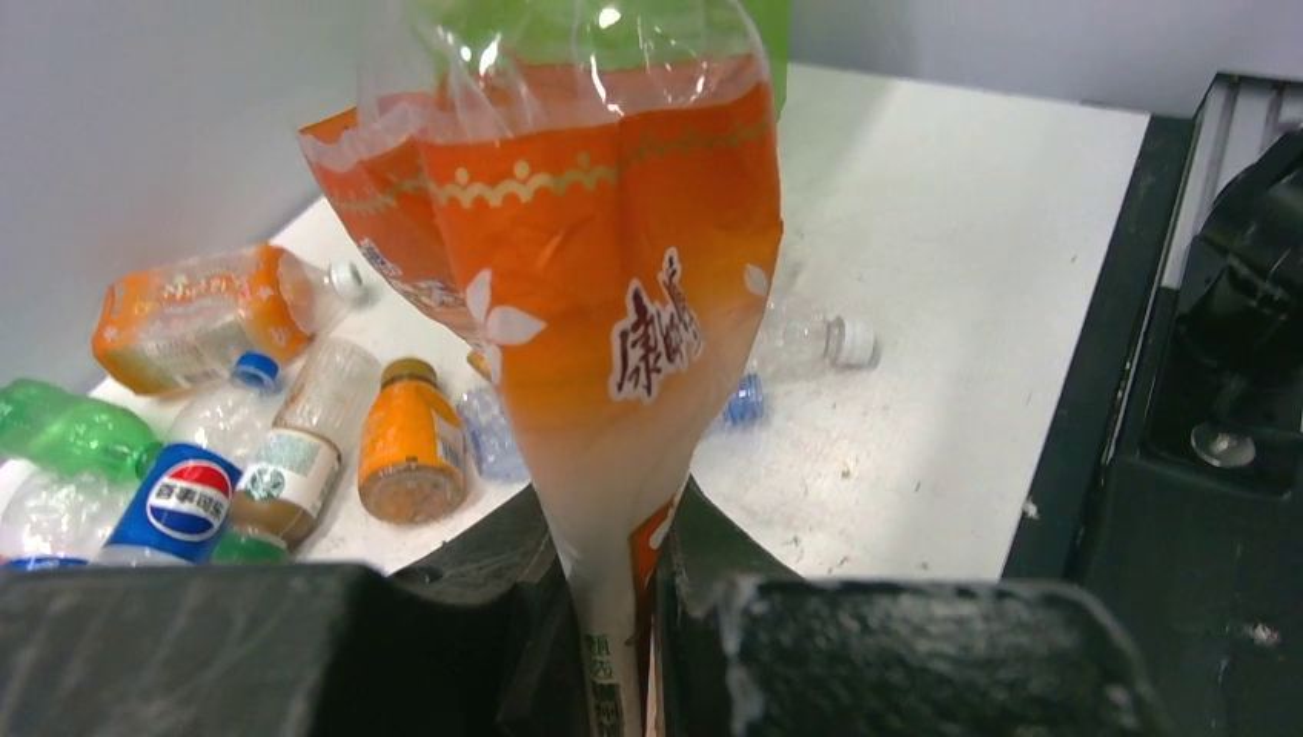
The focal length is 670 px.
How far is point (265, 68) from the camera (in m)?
0.614
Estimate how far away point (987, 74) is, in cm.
66.0
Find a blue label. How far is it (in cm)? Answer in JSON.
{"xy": [174, 518], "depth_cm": 41.9}
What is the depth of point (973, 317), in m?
0.468
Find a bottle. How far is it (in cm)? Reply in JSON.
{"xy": [414, 446], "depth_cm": 41.1}
